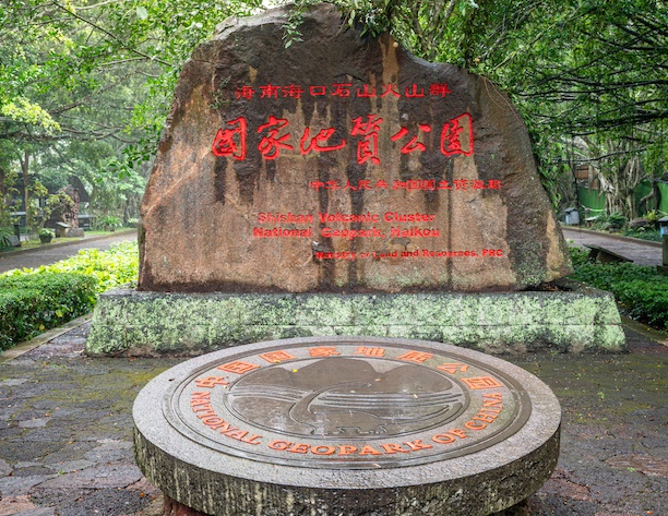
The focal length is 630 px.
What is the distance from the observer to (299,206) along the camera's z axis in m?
6.08

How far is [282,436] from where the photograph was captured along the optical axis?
2.62m

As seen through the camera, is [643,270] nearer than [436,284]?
No

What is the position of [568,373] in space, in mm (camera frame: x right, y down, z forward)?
(1990, 983, 5335)

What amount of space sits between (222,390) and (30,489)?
119cm

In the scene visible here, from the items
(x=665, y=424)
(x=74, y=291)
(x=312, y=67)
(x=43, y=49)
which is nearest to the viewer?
(x=665, y=424)

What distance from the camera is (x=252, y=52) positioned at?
235 inches

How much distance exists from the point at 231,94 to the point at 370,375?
3683mm

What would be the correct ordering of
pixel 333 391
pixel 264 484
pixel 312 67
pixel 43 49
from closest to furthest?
1. pixel 264 484
2. pixel 333 391
3. pixel 312 67
4. pixel 43 49

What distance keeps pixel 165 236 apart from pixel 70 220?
73.8ft

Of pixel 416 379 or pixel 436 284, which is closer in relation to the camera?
pixel 416 379

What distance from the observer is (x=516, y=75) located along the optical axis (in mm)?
7943

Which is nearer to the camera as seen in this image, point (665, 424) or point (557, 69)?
point (665, 424)

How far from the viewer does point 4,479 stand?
3.45 meters

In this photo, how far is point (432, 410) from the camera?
287cm

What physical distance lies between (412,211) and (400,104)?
103cm

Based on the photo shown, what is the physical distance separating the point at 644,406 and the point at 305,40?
428 centimetres

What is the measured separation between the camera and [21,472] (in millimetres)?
3541

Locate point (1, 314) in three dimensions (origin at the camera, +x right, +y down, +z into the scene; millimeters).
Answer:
(-3215, 549, 6151)

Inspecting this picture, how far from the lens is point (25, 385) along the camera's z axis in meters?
5.10

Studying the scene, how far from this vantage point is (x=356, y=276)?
611 centimetres

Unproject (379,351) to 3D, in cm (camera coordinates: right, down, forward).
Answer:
(27, 56, 375)

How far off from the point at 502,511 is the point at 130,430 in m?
2.58
